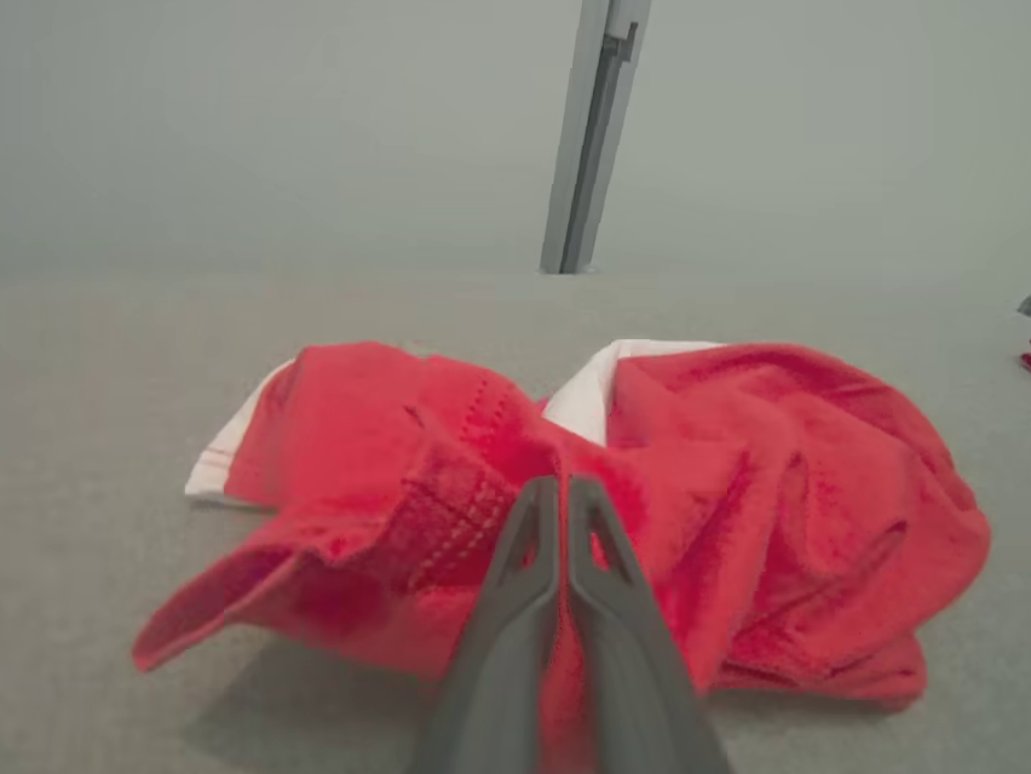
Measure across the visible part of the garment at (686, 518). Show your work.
Real size ≈ 26.3 cm
Edges: (190, 493), (989, 534)
Size in pixels = sqrt((989 - 190)^2 + (534 - 493)^2) = 800 px
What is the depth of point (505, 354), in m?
0.299
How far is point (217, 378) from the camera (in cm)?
24.6
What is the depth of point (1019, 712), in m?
0.194
